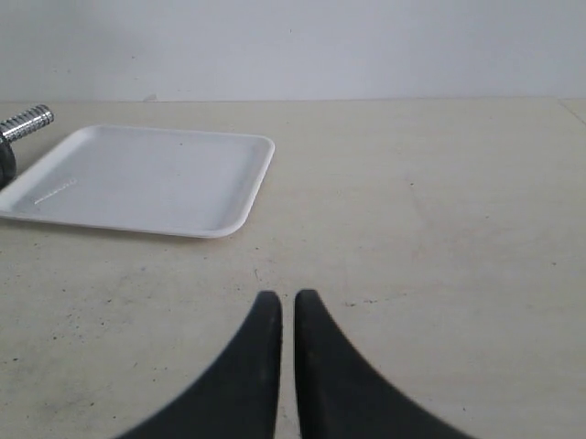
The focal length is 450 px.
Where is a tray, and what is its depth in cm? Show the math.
Pixel: (147, 174)
Edge pixels: (22, 172), (258, 188)
Size in the image = √((258 - 22)² + (188 - 172)²) = 237 px
Real size ≈ 26.4 cm
Distance from the camera = focal length × real size / size in the image = 450 × 26.4 / 237 = 50.1 cm
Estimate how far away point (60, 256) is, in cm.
39.7
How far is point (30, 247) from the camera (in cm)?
40.8
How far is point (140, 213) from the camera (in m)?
0.45
